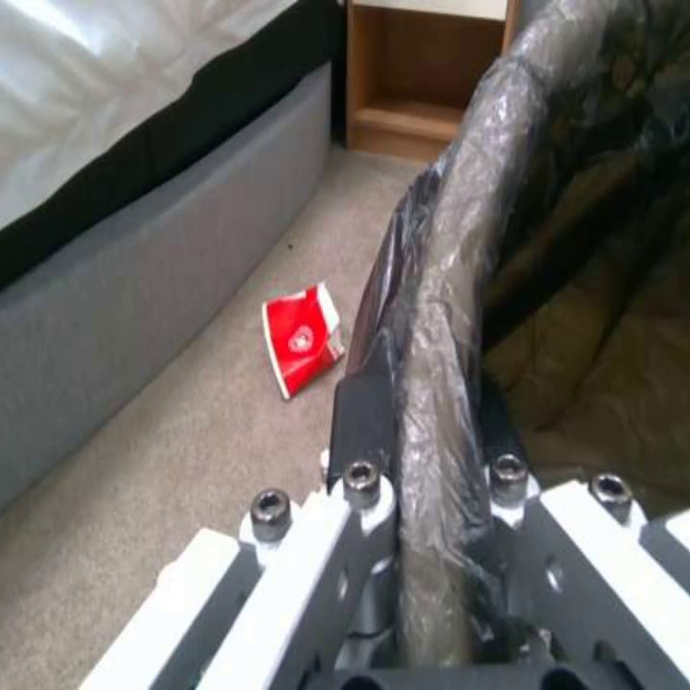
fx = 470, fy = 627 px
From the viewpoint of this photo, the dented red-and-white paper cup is 68.9 centimeters away.
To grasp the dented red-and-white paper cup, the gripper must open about 10.6 centimeters.
